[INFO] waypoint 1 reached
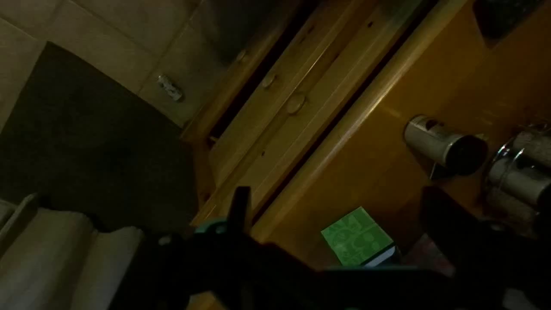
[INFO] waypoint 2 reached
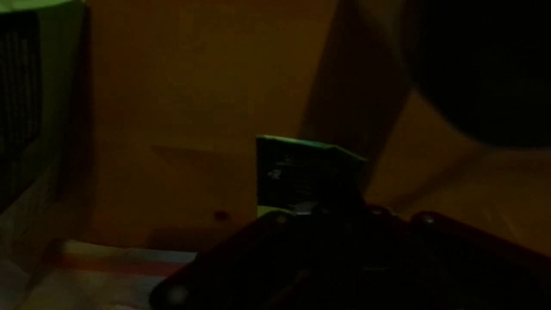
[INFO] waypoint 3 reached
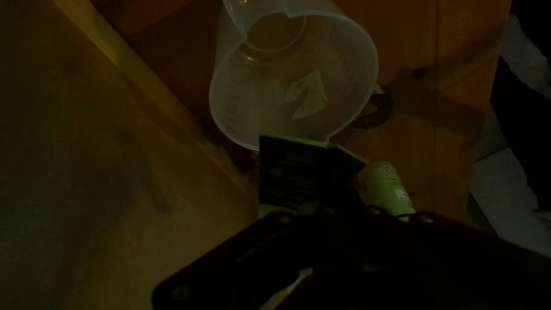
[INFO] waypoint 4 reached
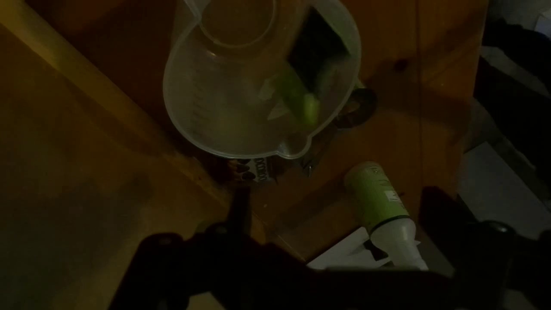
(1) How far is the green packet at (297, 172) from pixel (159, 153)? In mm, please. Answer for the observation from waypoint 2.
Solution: 78
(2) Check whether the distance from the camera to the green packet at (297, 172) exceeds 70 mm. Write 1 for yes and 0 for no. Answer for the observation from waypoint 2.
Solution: 1
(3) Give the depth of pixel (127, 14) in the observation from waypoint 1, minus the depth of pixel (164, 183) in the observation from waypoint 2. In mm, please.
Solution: 670
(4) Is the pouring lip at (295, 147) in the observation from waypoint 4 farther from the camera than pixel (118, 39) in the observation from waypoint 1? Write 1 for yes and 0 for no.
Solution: 0
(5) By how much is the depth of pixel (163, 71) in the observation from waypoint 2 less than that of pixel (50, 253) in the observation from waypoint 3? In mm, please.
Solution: 31
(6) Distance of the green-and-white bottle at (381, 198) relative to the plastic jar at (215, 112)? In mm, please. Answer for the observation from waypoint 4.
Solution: 310
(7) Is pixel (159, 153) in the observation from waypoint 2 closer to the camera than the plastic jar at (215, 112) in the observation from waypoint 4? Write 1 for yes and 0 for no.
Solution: 1
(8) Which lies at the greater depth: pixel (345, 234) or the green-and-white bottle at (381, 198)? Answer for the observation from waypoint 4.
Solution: pixel (345, 234)
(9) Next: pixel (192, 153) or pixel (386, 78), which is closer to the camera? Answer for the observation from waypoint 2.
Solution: pixel (386, 78)
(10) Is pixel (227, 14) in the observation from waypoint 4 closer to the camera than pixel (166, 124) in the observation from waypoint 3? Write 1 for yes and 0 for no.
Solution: 1
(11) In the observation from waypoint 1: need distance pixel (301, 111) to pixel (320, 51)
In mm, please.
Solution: 110
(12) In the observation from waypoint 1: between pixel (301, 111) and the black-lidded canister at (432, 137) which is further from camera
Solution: pixel (301, 111)
